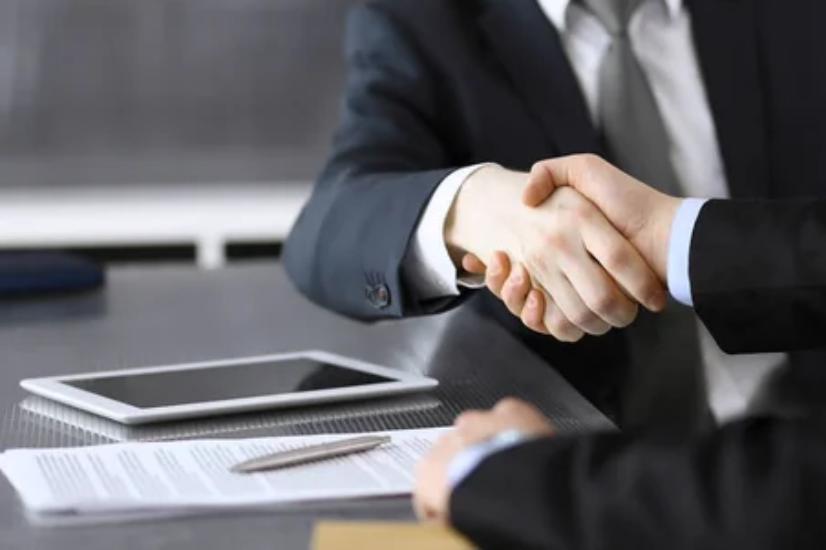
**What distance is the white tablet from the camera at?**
I'd say 1.54 m.

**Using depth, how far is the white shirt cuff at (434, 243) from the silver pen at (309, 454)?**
It's about 0.43 m.

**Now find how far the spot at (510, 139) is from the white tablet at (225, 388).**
About 0.54 m apart.

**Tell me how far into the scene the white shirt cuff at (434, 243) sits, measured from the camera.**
The depth is 1.76 m.

